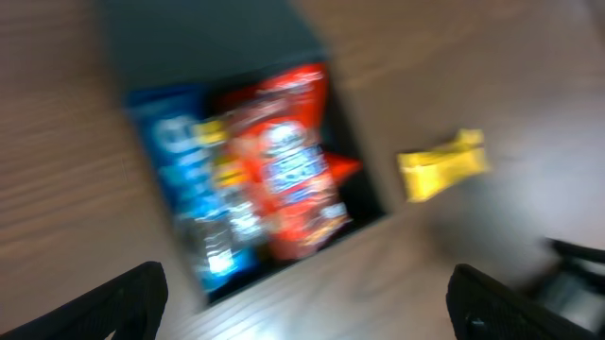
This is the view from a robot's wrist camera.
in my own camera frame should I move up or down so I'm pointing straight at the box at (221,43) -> up
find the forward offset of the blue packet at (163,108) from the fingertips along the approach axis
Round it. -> 18 centimeters
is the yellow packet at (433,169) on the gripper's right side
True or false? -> true
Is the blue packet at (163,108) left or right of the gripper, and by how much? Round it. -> 12 centimeters to the left
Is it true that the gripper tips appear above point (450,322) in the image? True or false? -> true
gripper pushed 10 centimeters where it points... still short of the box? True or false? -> true
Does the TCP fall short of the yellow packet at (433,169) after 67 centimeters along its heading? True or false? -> false
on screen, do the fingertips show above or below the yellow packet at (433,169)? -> below
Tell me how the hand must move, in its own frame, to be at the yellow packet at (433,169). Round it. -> 17 centimeters to the right; 10 centimeters down; 29 centimeters forward
